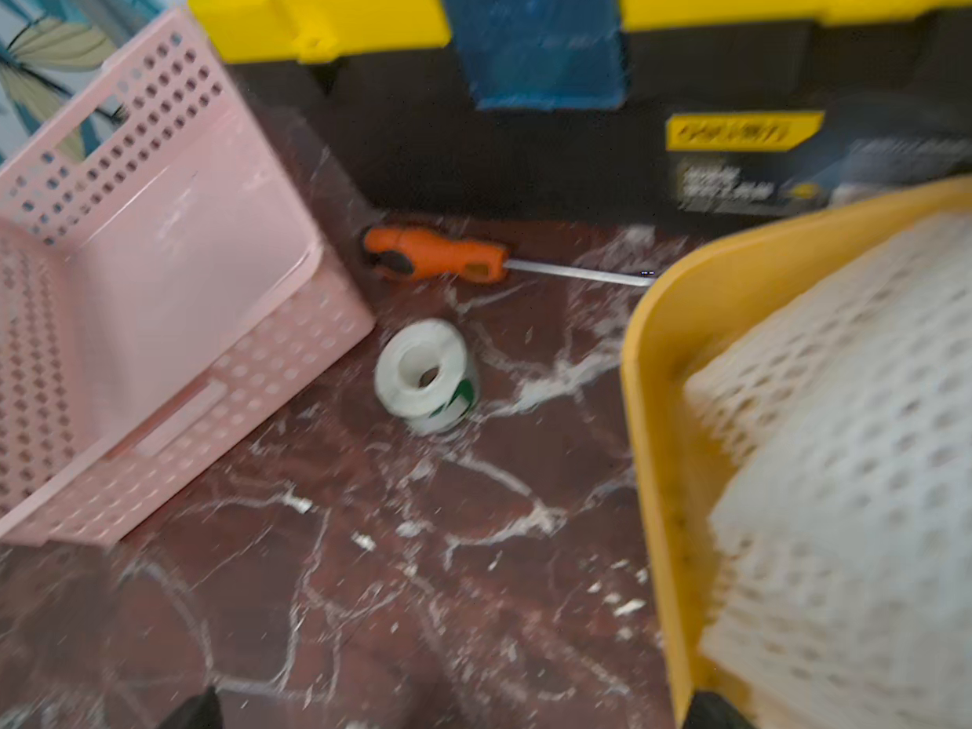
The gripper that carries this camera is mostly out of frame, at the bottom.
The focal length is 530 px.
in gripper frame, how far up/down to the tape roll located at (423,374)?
0.026 meters down.
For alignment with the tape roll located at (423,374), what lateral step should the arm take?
0.017 meters left.
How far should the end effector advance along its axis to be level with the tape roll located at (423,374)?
0.217 meters.
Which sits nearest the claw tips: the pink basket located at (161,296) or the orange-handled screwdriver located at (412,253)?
The orange-handled screwdriver.
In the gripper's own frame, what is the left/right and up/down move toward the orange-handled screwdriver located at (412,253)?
0.025 meters left and 0.027 meters up.
